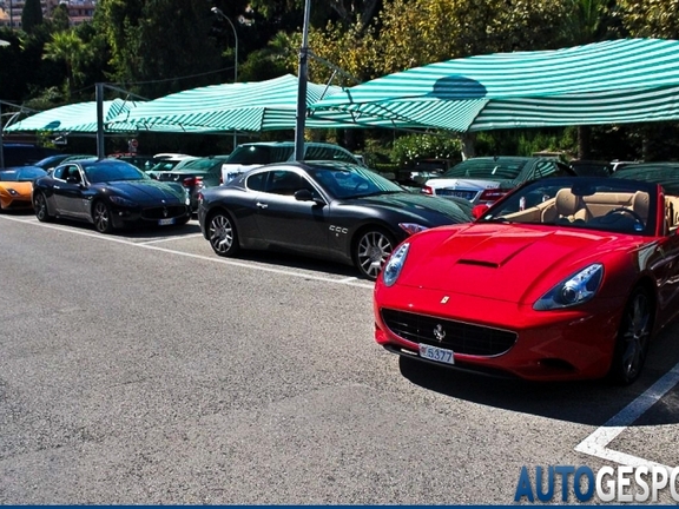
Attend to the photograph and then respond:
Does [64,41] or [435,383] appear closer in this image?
[435,383]

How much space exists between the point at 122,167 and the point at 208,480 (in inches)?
484

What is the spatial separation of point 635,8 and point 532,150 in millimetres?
11967

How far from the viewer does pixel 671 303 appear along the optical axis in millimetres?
5919

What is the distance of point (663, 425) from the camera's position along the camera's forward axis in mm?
4535

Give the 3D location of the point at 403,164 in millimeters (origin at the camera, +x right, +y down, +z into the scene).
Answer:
(2724, -3824, 32007)

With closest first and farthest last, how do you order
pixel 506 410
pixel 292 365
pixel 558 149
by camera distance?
pixel 506 410 < pixel 292 365 < pixel 558 149

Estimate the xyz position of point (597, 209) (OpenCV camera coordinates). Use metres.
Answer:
(2.09, -0.37, 6.15)

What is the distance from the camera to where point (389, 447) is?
4.19 m

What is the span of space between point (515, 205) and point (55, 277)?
230 inches

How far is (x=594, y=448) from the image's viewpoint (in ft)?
13.8

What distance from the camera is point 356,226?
29.7 feet

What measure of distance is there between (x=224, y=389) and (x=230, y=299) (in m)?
2.90

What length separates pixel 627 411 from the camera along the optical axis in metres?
4.75

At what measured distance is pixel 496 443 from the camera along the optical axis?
4.27m

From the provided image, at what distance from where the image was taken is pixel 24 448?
4205mm

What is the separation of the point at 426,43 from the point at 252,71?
73.3 feet

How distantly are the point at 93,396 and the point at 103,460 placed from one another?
3.51ft

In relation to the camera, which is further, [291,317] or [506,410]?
[291,317]

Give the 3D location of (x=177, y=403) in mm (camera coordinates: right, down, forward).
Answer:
(-1052, 968, 4886)

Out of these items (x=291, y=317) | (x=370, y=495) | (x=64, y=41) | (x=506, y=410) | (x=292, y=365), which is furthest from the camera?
(x=64, y=41)

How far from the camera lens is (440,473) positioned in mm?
3881

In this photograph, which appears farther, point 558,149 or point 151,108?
point 558,149
